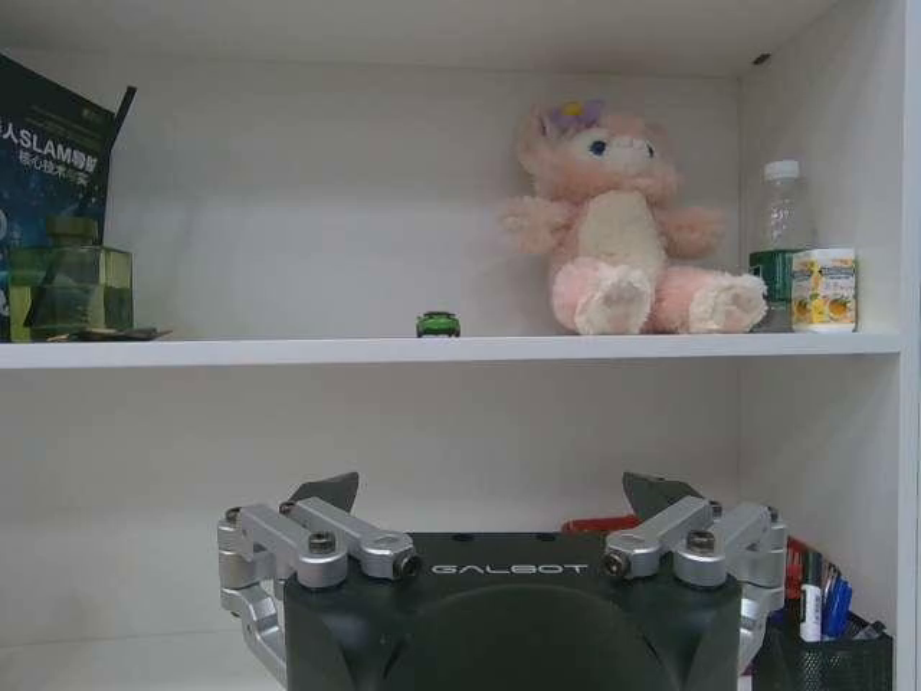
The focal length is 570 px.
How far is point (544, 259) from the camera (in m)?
0.697
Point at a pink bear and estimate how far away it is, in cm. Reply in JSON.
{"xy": [623, 222], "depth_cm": 58.1}
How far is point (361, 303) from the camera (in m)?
0.674
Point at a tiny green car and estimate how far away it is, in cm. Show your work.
Pixel: (438, 324)
Endpoints: (416, 324), (459, 324)
Size in the image = 459 − 416 = 43 px
Physical size ≈ 3.9 cm
Distance = focal length × physical size ÷ size in the image = 570 × 3.9 ÷ 43 = 51.7 cm
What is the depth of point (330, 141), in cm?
66.3
